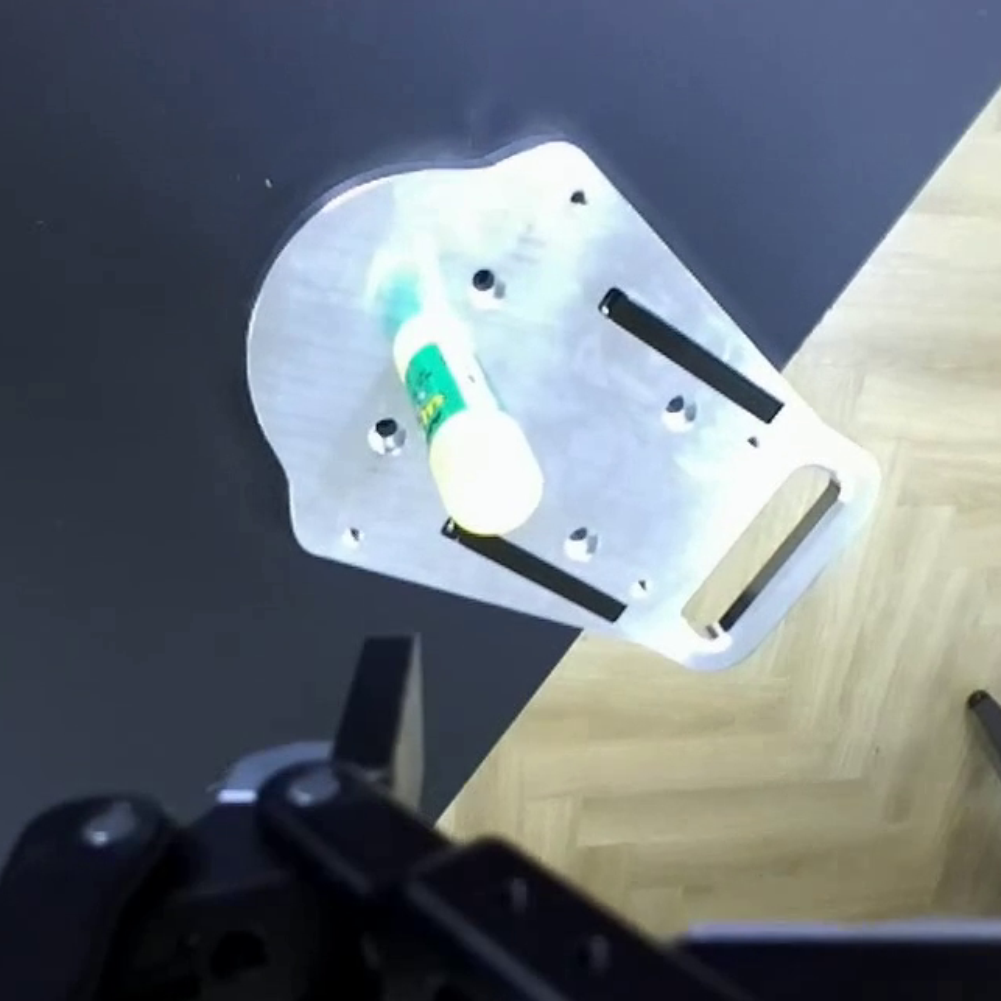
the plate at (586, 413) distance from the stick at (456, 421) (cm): 11.8
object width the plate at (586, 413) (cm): 17.7
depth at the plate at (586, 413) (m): 0.468
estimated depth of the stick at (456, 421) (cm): 36.1
